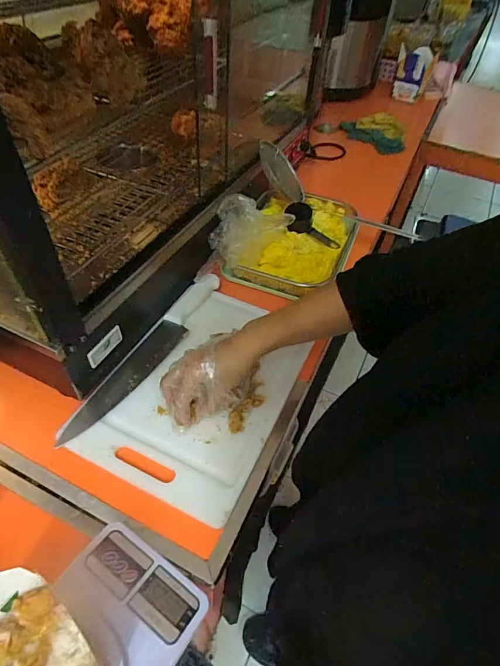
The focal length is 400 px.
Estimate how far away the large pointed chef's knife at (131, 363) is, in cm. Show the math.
Edge pixels: (217, 277), (61, 446)
Actual size across the view ≈ 35.3 cm
Size in pixels = sqrt((217 - 61)^2 + (446 - 277)^2) = 230 px
Depth = focal length * actual size / size in pixels = 400 * 35.3 / 230 = 61.4 cm
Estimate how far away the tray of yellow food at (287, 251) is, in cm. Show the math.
Edge pixels: (222, 274), (356, 212)
Actual size across the view ≈ 28.8 cm
Size in pixels = sqrt((356 - 222)^2 + (274 - 212)^2) = 148 px
Depth = focal length * actual size / size in pixels = 400 * 28.8 / 148 = 77.8 cm
